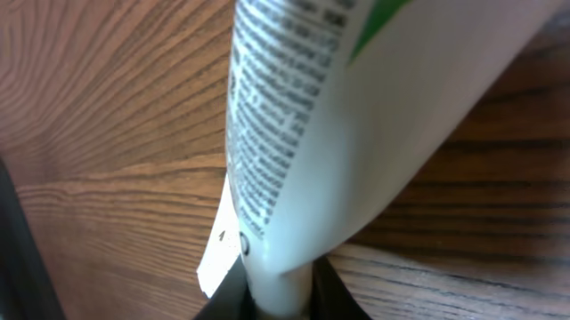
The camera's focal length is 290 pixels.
1. Please tell me the depth of the spot at pixel (476, 301) as seen from the camera. (in m) Answer in JSON.
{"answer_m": 0.086}
2. Compute the depth of the spot at pixel (49, 105) in camera coordinates. (in m) Answer in JSON.
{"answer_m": 0.203}
3. How far does the spot at pixel (66, 177) lie from the point of view of this shot, in m? Answer in JSON.
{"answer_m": 0.219}
